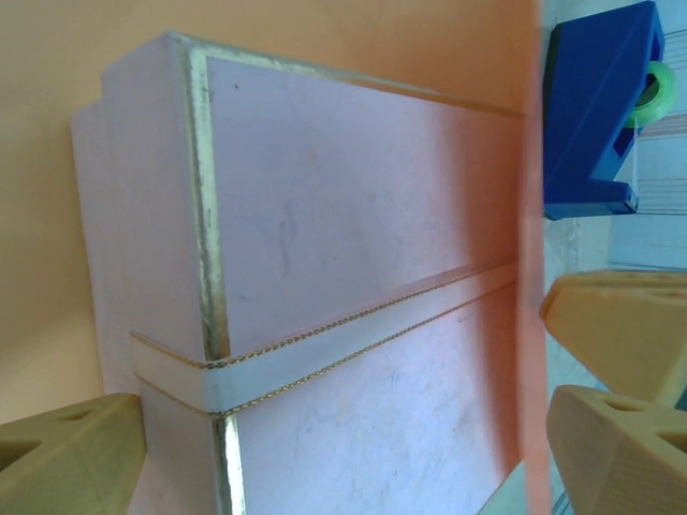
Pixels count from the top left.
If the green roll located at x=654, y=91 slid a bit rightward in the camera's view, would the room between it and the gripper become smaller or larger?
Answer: Larger.
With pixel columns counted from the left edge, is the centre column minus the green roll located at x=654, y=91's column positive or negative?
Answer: Negative.
